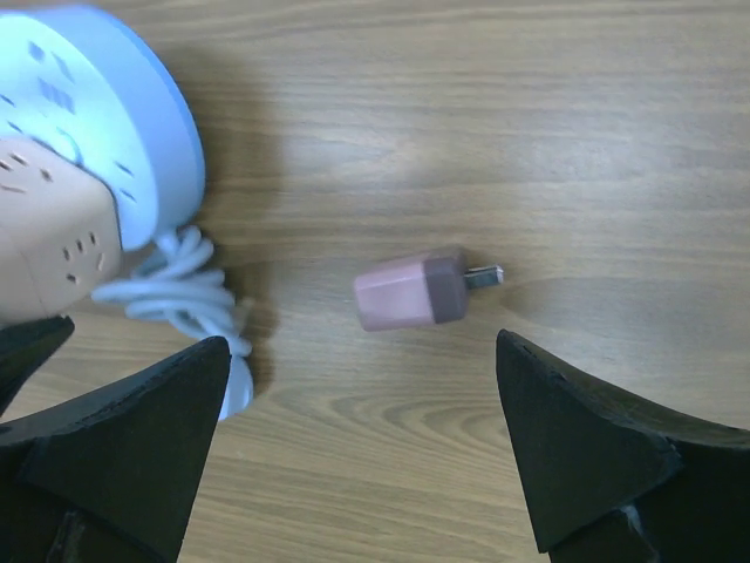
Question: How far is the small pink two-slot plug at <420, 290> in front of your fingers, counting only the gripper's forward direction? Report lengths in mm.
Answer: 37

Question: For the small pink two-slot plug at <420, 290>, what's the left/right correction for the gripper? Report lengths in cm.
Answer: right by 2.3

